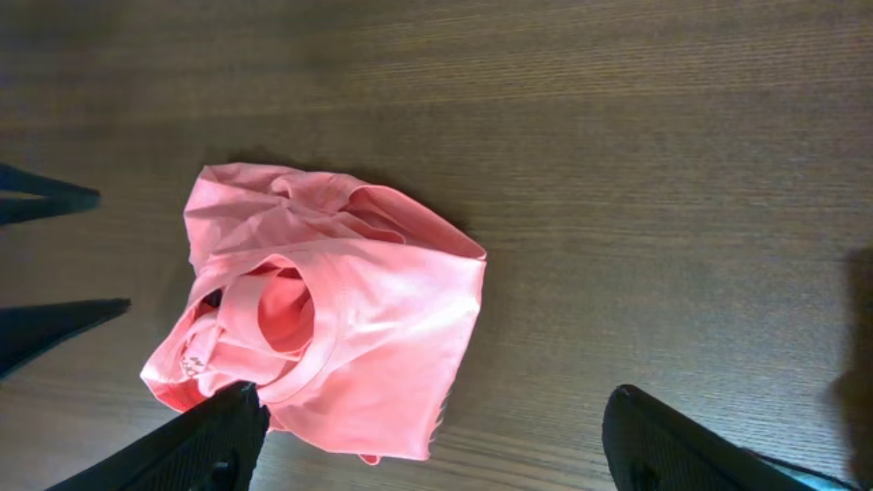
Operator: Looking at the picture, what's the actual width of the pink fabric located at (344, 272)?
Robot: Approximately 17.8 cm.
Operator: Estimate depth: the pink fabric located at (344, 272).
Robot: Approximately 25.1 cm.
